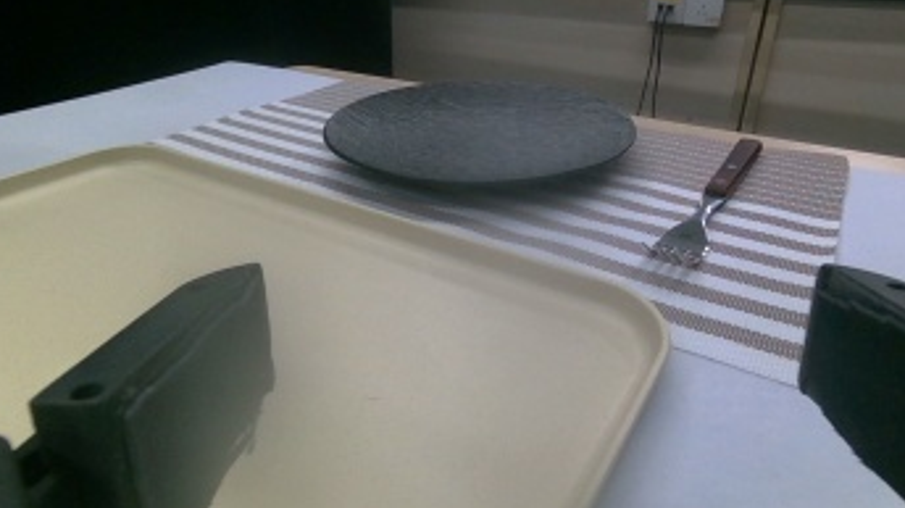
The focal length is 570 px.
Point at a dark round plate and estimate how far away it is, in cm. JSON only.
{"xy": [451, 135], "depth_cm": 41.1}
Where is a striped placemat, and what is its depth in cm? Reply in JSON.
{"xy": [582, 219], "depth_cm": 31.2}
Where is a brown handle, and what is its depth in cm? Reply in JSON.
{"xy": [740, 159], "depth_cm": 36.6}
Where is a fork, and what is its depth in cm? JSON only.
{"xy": [680, 248], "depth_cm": 28.1}
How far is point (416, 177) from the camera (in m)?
0.315
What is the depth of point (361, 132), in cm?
39.1
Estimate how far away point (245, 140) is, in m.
0.426
